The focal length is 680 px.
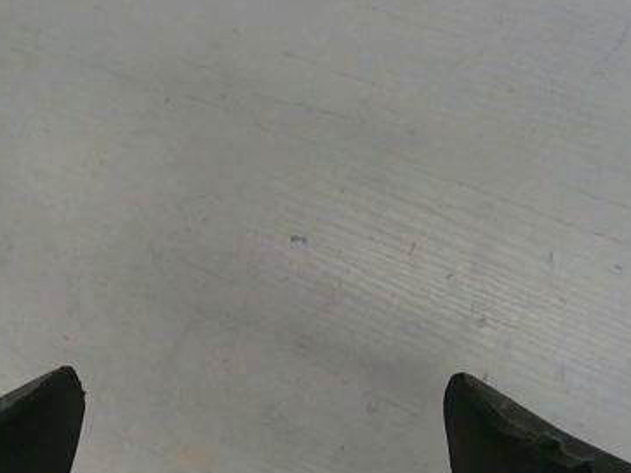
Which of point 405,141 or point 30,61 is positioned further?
point 30,61

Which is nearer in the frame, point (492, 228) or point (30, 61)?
point (492, 228)

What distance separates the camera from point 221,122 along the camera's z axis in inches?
11.98

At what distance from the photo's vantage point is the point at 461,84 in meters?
0.292

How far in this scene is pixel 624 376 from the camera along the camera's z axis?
10.59 inches

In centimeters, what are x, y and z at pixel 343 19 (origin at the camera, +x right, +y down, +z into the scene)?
(1.1, -9.1, 30.2)

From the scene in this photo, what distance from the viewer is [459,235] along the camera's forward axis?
0.934ft

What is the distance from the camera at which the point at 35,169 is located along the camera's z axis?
12.34 inches

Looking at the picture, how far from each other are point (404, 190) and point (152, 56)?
12.8 cm

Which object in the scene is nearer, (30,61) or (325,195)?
(325,195)

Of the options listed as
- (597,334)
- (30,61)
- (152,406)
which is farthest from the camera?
(30,61)

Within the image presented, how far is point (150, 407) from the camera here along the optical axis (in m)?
0.293

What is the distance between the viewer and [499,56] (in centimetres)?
29.2

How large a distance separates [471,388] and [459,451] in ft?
0.048

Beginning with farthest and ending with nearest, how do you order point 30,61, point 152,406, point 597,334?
point 30,61
point 152,406
point 597,334

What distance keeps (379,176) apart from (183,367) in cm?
11.8

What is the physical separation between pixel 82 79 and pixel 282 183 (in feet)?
0.347

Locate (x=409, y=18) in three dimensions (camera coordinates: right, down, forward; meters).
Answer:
(0.039, -0.091, 0.298)

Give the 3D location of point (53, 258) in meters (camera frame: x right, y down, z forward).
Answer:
(-0.120, 0.010, 0.307)

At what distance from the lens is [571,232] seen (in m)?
0.279

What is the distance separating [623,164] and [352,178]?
0.355 feet

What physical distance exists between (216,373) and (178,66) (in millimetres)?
137

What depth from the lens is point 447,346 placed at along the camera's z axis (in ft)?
0.918
